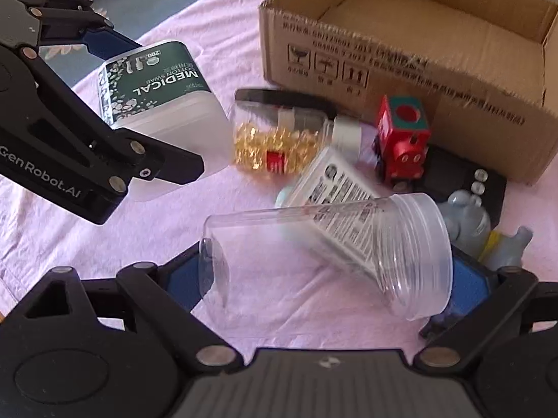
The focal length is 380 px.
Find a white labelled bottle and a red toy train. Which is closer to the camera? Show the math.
White labelled bottle: pixel (332, 191), depth: about 21.8 cm
Red toy train: pixel (403, 141), depth: about 24.8 cm
Compare the depths: 21.8 < 24.8
Answer: white labelled bottle
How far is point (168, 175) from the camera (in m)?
0.155
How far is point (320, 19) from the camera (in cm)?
38.0
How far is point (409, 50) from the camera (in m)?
0.365
